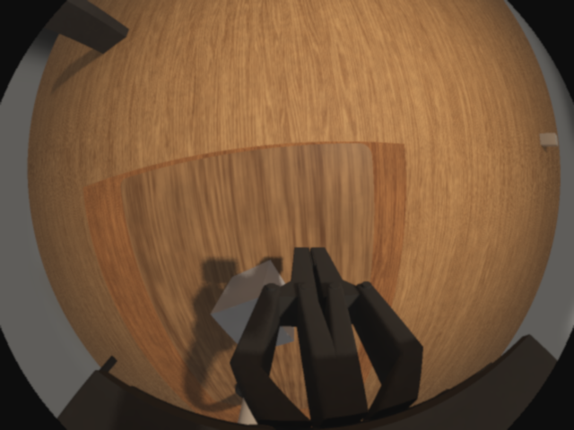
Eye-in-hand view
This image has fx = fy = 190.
Prompt: Give me the range from the camera to the block at x=245, y=299.
Response: 16.1 cm

Prompt: distance camera the spot at pixel x=291, y=335
Response: 16.8 cm

Prompt: depth from camera for the spot at pixel x=290, y=378
Response: 28.8 cm

Prompt: how far between the spot at pixel x=265, y=119 and the block at x=245, y=299
Response: 82.3 cm

